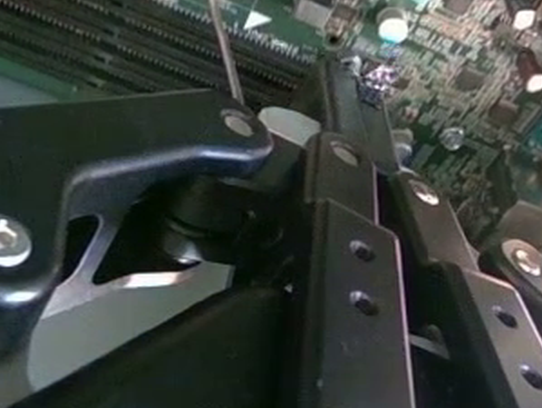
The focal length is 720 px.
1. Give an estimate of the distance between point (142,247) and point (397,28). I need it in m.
0.116 m.
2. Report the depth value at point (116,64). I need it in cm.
22.0 cm.
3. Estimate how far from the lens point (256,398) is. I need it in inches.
2.9 in.
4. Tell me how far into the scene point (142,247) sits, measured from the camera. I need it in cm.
10.9 cm.
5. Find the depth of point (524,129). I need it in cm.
22.5 cm.
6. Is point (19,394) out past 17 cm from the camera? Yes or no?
No.
